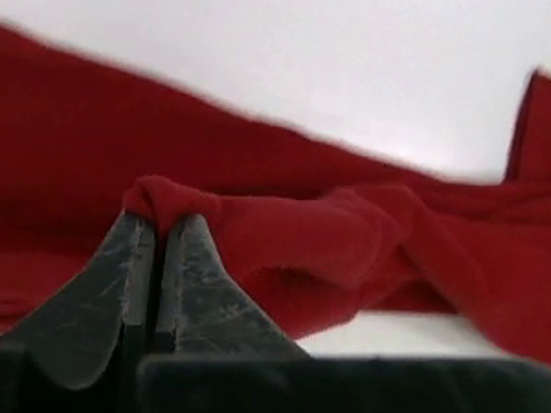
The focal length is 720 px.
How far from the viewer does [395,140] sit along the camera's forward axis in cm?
42.5

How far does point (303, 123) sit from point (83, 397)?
14.17 inches

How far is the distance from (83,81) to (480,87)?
0.241 m

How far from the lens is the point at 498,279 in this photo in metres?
0.430

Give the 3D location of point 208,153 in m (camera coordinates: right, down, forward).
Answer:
(-0.035, -0.028, 0.375)

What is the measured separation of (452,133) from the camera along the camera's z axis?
0.440m

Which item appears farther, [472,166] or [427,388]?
[472,166]

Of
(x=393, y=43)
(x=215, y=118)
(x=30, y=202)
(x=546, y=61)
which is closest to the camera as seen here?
(x=30, y=202)

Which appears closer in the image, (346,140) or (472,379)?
(472,379)

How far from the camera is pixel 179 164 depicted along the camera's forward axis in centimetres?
36.8

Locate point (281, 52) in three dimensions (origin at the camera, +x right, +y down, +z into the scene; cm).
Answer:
(0.3, -8.6, 39.6)

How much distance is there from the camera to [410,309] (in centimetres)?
42.0

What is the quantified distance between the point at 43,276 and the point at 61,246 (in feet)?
0.067

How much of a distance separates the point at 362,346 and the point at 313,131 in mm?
123

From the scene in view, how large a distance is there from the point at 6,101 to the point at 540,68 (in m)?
0.325

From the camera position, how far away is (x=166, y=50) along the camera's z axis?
37.1 centimetres

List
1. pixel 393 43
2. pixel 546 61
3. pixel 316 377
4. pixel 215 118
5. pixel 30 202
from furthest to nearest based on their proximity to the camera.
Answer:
pixel 546 61 → pixel 393 43 → pixel 215 118 → pixel 30 202 → pixel 316 377

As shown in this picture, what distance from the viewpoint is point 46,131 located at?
0.342 m

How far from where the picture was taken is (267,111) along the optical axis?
0.394 meters

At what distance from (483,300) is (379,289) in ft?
0.211

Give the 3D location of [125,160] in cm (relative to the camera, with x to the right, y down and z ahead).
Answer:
(-7.6, -2.3, 35.7)

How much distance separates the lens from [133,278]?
102 mm

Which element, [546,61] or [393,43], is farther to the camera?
[546,61]
